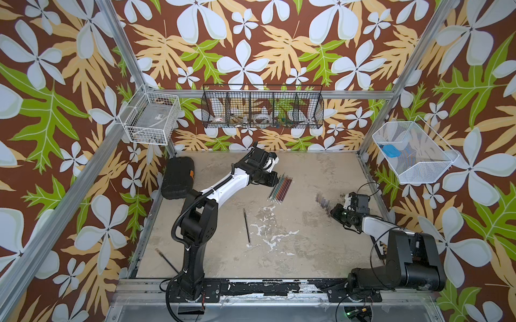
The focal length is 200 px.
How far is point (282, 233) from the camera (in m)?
0.91
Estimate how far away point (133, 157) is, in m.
0.88
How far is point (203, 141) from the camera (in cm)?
121.1
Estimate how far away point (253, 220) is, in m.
0.95
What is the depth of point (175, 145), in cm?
123.5
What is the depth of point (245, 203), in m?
1.00
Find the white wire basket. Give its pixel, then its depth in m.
(146, 125), 0.830 m
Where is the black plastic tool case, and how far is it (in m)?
(178, 179), 1.019 m
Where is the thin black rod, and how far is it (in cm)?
(161, 255), 84.1 cm
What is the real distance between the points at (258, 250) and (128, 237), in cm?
56.1
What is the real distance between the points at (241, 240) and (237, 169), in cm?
38.9
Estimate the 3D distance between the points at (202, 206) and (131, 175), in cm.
50.1
